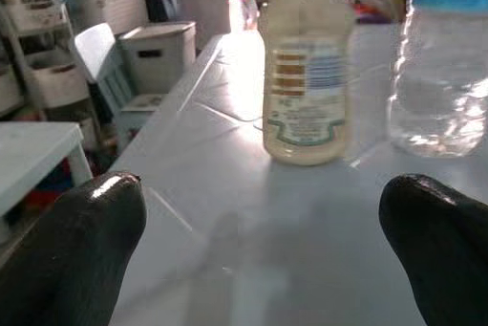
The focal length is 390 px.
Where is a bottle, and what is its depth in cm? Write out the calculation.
Pixel: (307, 21)
Edge pixels: (265, 54), (346, 54)
Size in the image = 346 − 265 = 81 px
Actual size ≈ 4.9 cm
Distance = focal length × actual size / size in the image = 390 × 4.9 / 81 = 23.6 cm
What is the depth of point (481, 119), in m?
0.256
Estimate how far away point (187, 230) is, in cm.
21.7
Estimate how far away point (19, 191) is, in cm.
84.0
